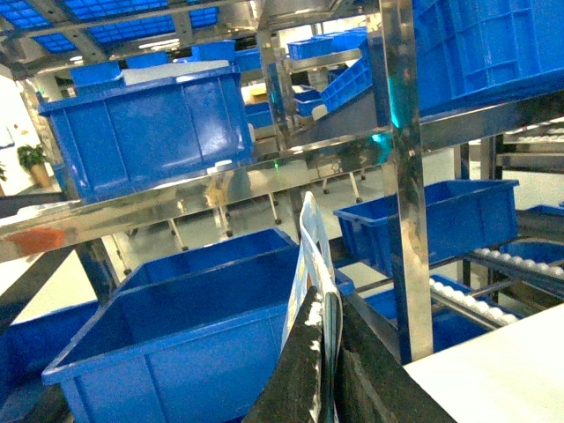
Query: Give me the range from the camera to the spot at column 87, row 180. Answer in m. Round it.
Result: The spot at column 87, row 180 sits about 0.63 metres away.
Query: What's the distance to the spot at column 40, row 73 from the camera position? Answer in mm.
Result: I'd say 916 millimetres.
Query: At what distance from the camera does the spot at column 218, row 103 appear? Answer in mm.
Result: Roughly 657 millimetres from the viewpoint.
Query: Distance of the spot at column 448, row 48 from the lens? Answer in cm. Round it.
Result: Maybe 47 centimetres.
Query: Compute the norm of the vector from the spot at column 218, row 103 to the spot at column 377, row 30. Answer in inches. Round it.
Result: approx 14 inches
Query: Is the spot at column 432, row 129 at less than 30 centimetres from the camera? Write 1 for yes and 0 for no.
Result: 0
